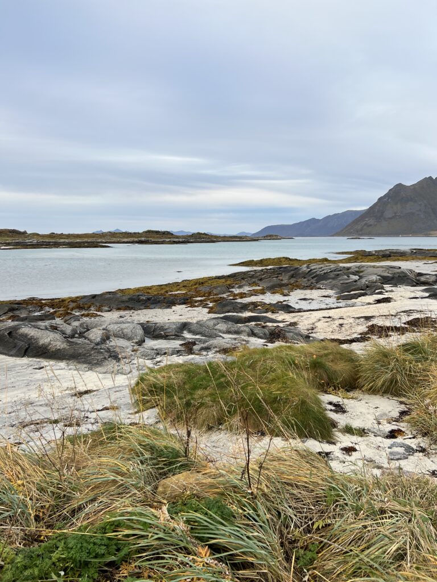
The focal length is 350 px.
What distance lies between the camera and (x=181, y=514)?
2479 mm

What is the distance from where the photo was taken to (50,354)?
10875 millimetres

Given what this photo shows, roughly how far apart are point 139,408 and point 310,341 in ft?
22.6

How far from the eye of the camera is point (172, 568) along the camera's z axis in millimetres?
2279

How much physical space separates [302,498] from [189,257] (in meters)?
64.1

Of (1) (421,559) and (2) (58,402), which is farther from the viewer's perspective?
(2) (58,402)

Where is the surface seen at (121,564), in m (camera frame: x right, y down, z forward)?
(-0.63, 1.79, 2.30)

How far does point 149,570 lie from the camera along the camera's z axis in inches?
88.0

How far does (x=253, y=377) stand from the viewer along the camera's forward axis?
20.3 feet

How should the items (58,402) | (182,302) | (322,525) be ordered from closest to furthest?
(322,525) < (58,402) < (182,302)

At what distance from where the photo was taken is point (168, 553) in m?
2.31

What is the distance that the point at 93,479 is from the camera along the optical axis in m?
3.02

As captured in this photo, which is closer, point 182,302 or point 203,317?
point 203,317

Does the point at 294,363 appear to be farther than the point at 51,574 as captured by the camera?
Yes

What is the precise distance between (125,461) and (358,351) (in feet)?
25.0

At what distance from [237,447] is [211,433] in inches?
26.3

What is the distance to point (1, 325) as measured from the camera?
13.0m

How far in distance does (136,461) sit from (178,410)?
7.13ft

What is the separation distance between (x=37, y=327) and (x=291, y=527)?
12.2m

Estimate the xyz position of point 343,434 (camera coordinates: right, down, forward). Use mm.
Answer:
(1735, 1987, 4891)

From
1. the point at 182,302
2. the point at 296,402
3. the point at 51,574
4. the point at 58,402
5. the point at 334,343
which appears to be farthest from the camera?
the point at 182,302

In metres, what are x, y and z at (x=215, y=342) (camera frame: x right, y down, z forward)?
(-0.08, 1.60, 11.00)

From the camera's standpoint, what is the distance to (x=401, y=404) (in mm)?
5691
